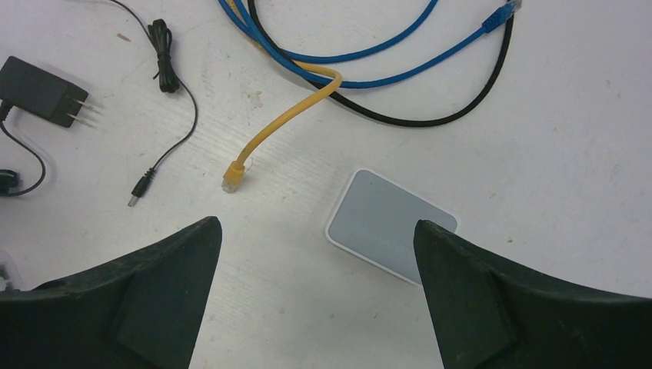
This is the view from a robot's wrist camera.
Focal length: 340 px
| the black adapter at (39, 92) from gripper fingertips (cm) | 26 |
| the thin black plug at (143, 184) along-axis offset from fingertips (cm) | 9 |
| the yellow plug at (234, 173) fingertip range (cm) | 12 |
| sideways alignment to the thin black plug at (143, 184) (cm; use signs: + is right) | -15 |
